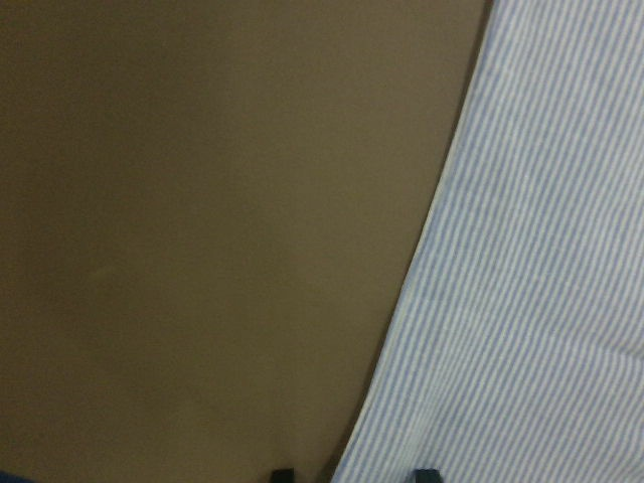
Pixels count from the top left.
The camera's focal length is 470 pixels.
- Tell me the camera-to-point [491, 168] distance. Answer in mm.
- 132 millimetres
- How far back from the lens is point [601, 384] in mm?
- 136 millimetres
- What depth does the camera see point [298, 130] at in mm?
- 137 millimetres
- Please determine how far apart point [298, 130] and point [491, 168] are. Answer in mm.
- 56 millimetres
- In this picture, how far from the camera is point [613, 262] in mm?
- 134 millimetres
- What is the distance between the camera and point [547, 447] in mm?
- 140 millimetres
